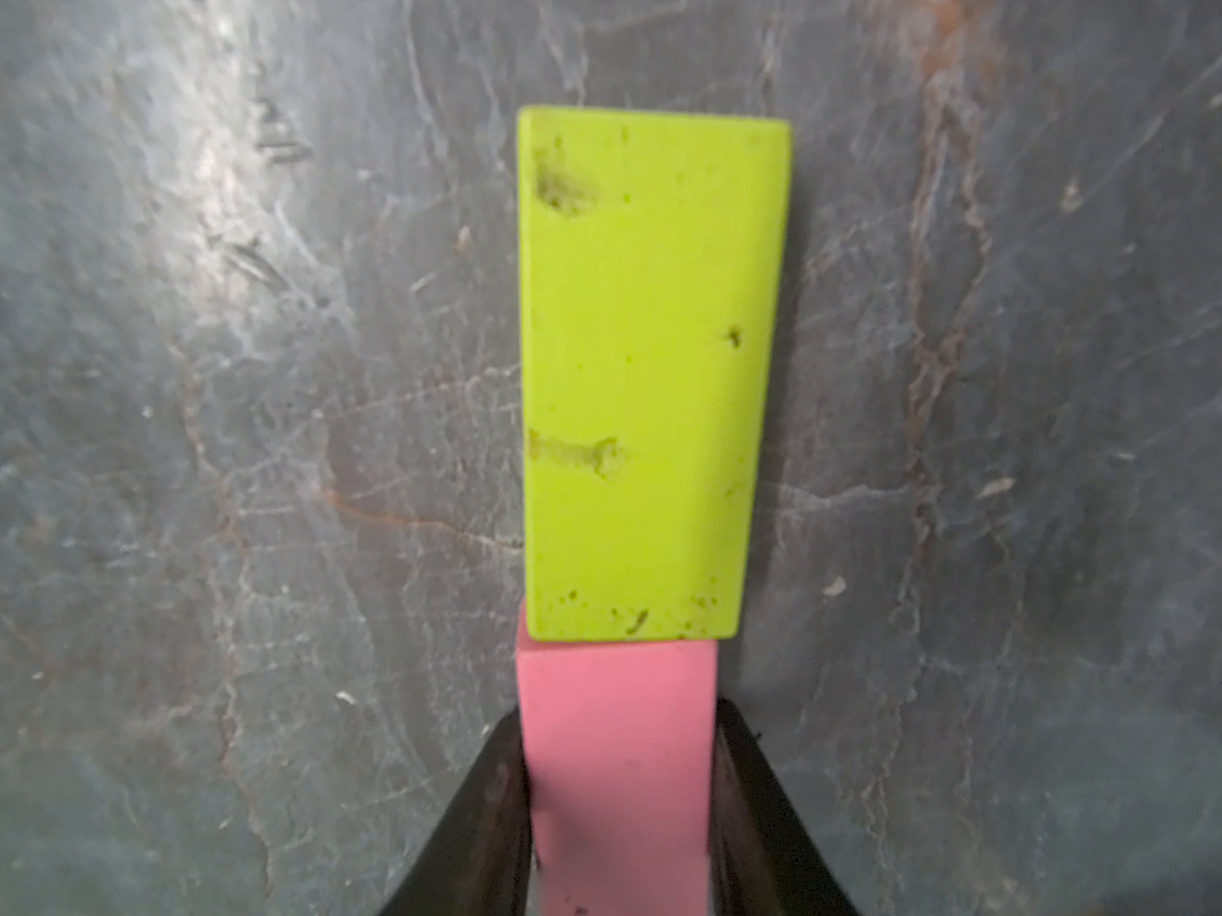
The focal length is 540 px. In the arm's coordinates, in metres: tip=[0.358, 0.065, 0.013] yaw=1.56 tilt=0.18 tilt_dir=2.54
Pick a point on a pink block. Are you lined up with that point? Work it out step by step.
Pink block: at (617, 813)
Going straight down, the gripper lands at: (615, 754)
Error right in the picture ≈ 0.000 m
Error up in the picture ≈ 0.000 m
Picture right, in the arm's axes = (cos(yaw), sin(yaw)) = (cos(1.56), sin(1.56)) = (0.011, 1.000)
Picture up, in the arm's axes = (-sin(yaw), cos(yaw)) = (-1.000, 0.011)
Move = error right × picture right + error up × picture up = 0.000 × (0.011, 1.000) + 0.000 × (-1.000, 0.011) = (0.000, 0.000) m
Target = tip + move = (0.358, 0.065) + (0.000, 0.000) = (0.358, 0.065) m
Distance to move = √(0.000² + 0.000²) = 0.000 m
Lined up (within 0.02 m)? 0.000 < 0.02, so yes
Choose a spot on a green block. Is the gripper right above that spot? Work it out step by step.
Green block: at (647, 372)
Going straight down, the gripper lands at: (615, 754)
Error right in the picture ≈ 0.002 m
Error up in the picture ≈ 0.065 m
Picture right, in the arm's axes = (cos(yaw), sin(yaw)) = (cos(1.56), sin(1.56)) = (0.011, 1.000)
Picture up, in the arm's axes = (-sin(yaw), cos(yaw)) = (-1.000, 0.011)
Move = error right × picture right + error up × picture up = 0.002 × (0.011, 1.000) + 0.065 × (-1.000, 0.011) = (-0.065, 0.003) m
Target = tip + move = (0.358, 0.065) + (-0.065, 0.003) = (0.293, 0.068) m
Distance to move = √((-0.065)² + 0.003²) = 0.065 m
Lined up (within 0.02 m)? 0.065 ≥ 0.02, so no
